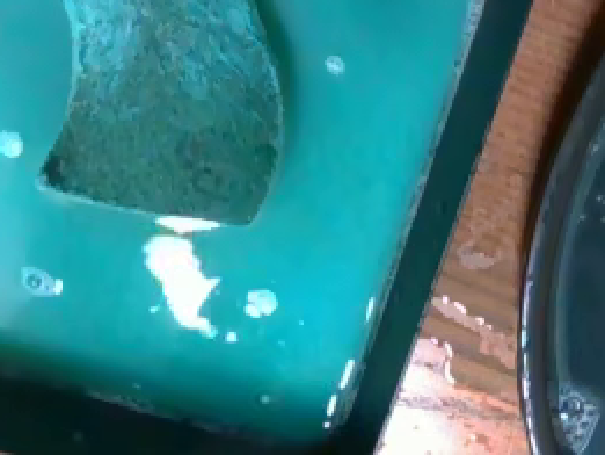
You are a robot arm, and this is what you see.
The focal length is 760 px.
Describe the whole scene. A sponge-like object with curved sides sits in a dark-rimmed tray of teal, with patches of bubbles and bright glare. The tray rests on a wooden surface with wet spots. Part of a dark, round-edged item shows at the right.
What distance separates the spot at pixel (15, 328) from the camera? (Unit: m) Number only. 0.261
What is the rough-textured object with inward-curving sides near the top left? It looks like a sponge.
What's the 3D distance the sponge at (163, 33) to the spot at pixel (432, 98)? (Unit: m) Number only. 0.082
I need to know: is the spot at pixel (432, 98) over 0.1 metres from the camera? yep
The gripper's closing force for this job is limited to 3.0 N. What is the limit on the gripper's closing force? The closing force is limited to 3.0 N.
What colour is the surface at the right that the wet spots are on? Reddish brown
